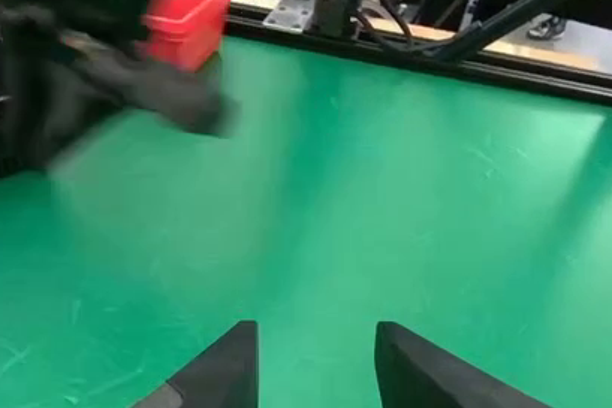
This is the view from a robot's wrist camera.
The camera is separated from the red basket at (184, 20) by 41.8 cm.
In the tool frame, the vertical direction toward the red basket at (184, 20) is up.
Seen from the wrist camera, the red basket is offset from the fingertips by 8.6 cm left.
